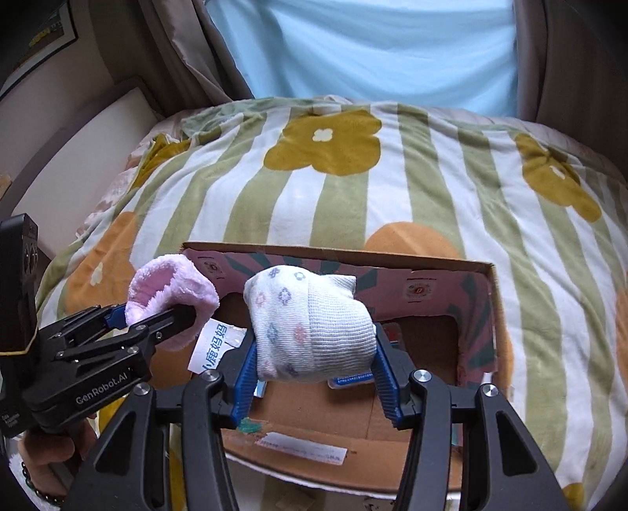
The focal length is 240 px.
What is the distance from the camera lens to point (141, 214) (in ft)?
1.25

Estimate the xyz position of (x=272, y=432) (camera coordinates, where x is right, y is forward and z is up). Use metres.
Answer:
(-0.035, 0.168, -0.139)

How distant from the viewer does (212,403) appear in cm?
6.5

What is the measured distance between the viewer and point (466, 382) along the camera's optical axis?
0.537ft

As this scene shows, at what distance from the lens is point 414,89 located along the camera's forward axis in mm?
644

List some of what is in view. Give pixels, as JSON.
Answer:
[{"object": "pale blue cloth", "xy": [373, 51]}]

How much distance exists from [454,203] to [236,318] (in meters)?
0.36

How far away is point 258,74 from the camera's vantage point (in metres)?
0.72

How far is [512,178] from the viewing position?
0.33 m

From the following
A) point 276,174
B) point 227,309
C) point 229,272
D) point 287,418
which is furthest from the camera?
point 276,174

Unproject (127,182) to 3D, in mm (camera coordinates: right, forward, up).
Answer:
(-524, 496, 240)

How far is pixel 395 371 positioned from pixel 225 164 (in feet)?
1.71

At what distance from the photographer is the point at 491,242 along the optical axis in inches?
10.46

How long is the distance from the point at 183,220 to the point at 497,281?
0.44 metres

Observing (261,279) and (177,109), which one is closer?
(261,279)

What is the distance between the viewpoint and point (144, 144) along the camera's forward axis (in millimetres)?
573

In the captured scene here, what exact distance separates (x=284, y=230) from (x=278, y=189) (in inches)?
3.66

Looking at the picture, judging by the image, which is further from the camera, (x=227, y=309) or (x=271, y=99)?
(x=271, y=99)
